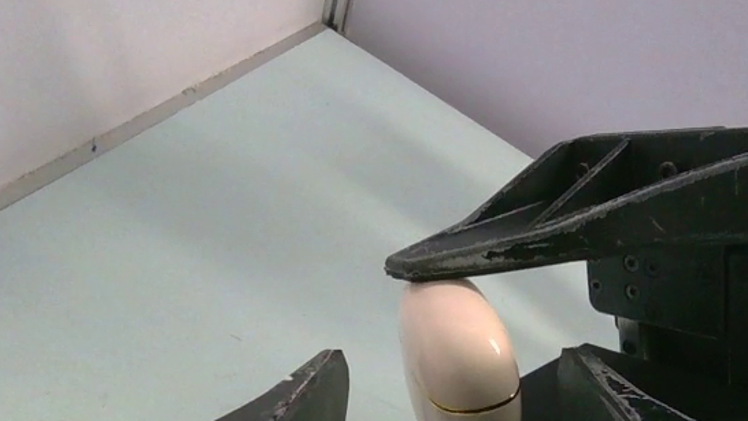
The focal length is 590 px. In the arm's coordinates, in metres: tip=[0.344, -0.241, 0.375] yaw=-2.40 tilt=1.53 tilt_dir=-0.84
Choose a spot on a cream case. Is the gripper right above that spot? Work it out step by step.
Cream case: at (458, 383)
Spot straight below the gripper: (451, 361)
Offset right in the image ≈ -0.004 m
Offset up in the image ≈ -0.016 m
Image right, in the arm's axes = (cos(yaw), sin(yaw)) = (cos(-2.40), sin(-2.40)) = (-0.737, -0.675)
Image up, in the arm's axes = (-sin(yaw), cos(yaw)) = (0.675, -0.737)
Move = offset right · image right + offset up · image up = -0.004 · (-0.737, -0.675) + (-0.016) · (0.675, -0.737) = (-0.008, 0.014) m
Target = tip + move = (0.344, -0.241) + (-0.008, 0.014) = (0.336, -0.227) m
Length of the move = √((-0.008)² + 0.014²) = 0.016 m
Lined up (within 0.02 m)? 0.016 < 0.02, so yes
